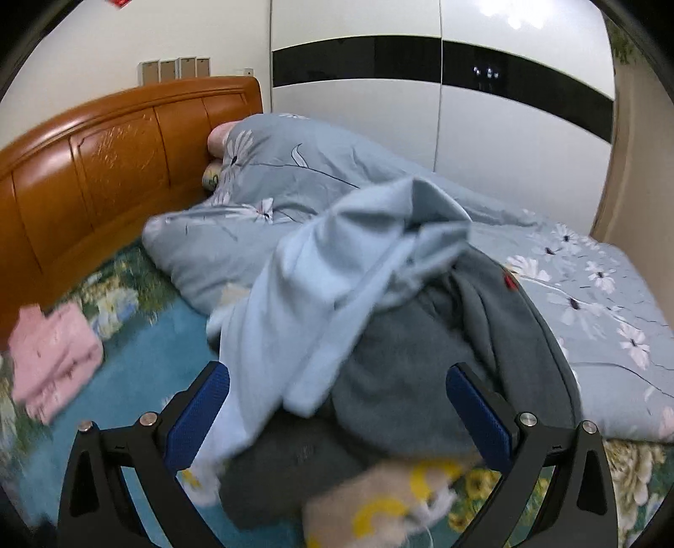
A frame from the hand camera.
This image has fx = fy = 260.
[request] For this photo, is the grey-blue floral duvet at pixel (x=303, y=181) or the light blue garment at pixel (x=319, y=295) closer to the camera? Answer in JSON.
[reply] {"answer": "light blue garment"}
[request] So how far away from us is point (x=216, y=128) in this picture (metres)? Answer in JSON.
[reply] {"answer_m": 0.882}
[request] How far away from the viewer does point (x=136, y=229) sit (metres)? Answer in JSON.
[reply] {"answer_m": 0.749}
